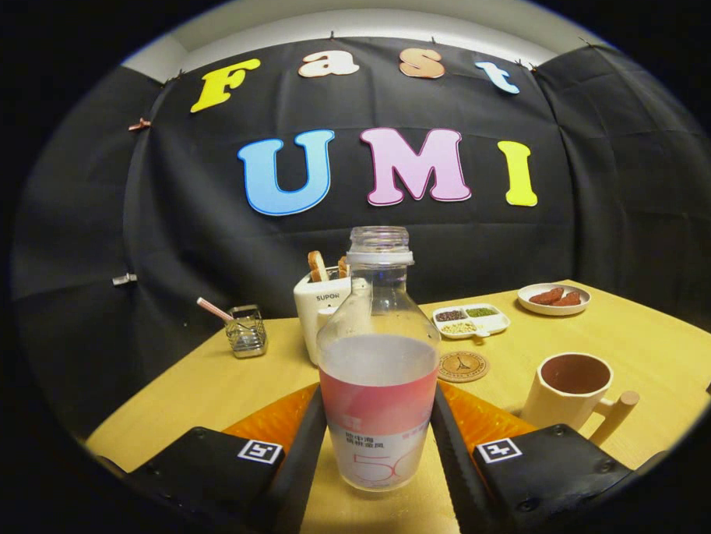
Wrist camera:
Camera-to-spot at x=384, y=286 range? 109 millimeters
For this image, determine the depth of the white toaster at x=321, y=308. 373 millimeters
depth from camera for the yellow wooden table at x=205, y=386 327 millimeters
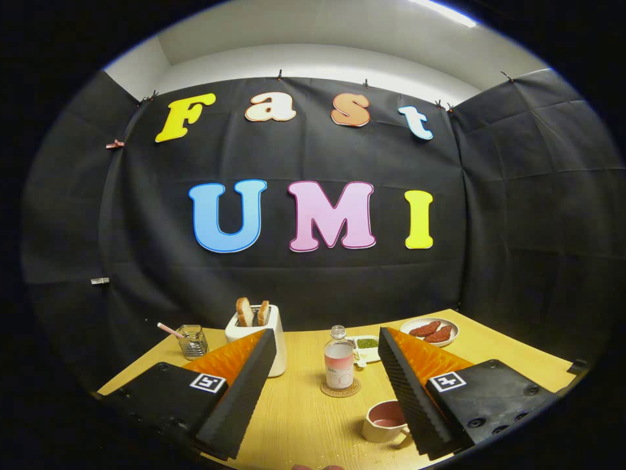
Camera-to-bottle at x=339, y=362 range? 326 millimeters
For this image, determine the depth of the spot at x=305, y=214. 773 millimeters
depth from camera for the spot at x=327, y=256 783 millimeters
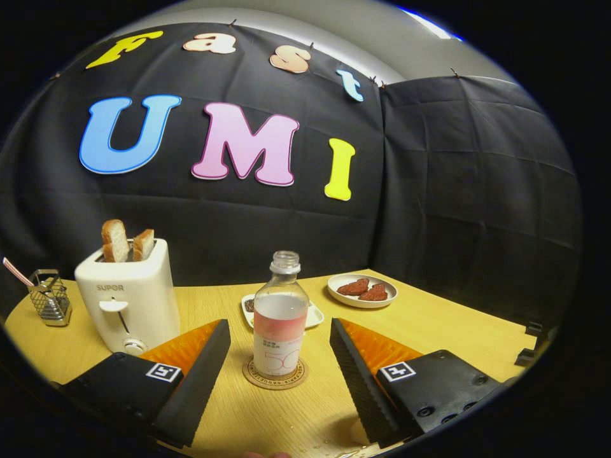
Camera-to-round cork coaster at x=275, y=376 range? 192 millimeters
For this image, determine the depth of the white toaster at x=130, y=298. 145 millimeters
depth from camera for the spot at x=246, y=390 162 millimeters
